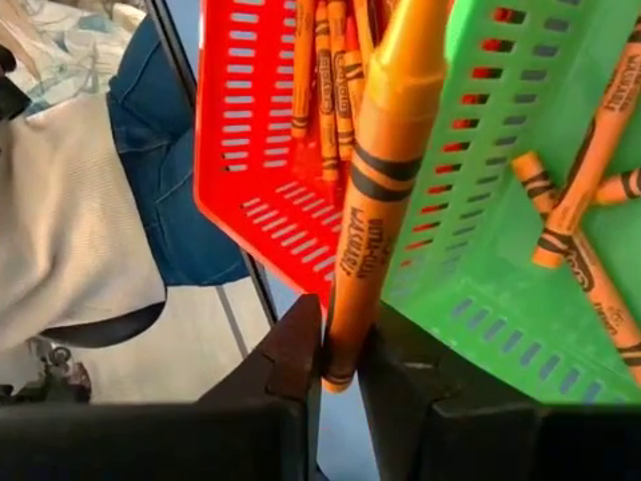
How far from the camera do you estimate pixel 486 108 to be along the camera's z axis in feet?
0.411

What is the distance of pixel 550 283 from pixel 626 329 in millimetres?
27

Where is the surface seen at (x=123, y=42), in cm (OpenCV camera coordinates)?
(-89.3, -89.8, 191.3)

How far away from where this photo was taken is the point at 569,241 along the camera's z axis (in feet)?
0.455

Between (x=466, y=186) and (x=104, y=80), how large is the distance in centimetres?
206.6

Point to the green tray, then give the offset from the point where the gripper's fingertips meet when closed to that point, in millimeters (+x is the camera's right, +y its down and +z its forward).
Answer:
(505, 286), offset (65, 0, 60)

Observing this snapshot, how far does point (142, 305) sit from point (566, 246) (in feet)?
2.213

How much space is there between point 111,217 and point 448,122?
55.4 centimetres

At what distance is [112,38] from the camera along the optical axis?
1.886 m

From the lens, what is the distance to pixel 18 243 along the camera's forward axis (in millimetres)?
538

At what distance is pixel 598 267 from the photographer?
0.460 ft

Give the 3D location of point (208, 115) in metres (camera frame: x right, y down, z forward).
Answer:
(-0.051, -0.057, 0.196)

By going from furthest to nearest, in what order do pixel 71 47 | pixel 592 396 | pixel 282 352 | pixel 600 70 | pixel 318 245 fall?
1. pixel 71 47
2. pixel 318 245
3. pixel 592 396
4. pixel 600 70
5. pixel 282 352

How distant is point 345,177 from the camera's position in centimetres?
21.4

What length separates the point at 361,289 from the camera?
0.075 meters

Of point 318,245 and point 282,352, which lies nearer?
point 282,352

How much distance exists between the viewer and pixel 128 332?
74.5 cm

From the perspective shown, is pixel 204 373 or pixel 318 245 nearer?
pixel 318 245
